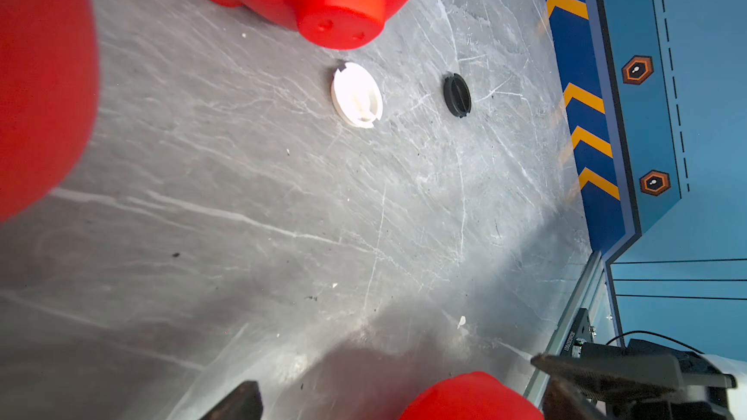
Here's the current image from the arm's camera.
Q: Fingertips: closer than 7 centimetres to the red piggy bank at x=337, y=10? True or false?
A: false
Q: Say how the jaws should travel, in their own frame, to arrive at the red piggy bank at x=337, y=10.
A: 2.4 centimetres to the left, 10.7 centimetres up, 6.4 centimetres forward
